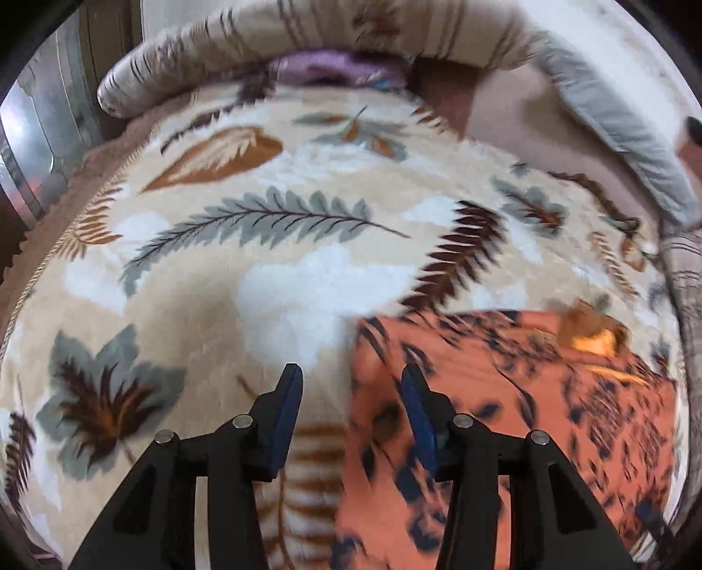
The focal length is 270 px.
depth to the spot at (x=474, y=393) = 0.14 meters
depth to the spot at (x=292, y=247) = 0.20 meters
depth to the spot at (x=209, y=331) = 0.16 meters
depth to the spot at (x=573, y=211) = 0.32 meters
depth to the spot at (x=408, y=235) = 0.23 meters
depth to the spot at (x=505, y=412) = 0.14 meters
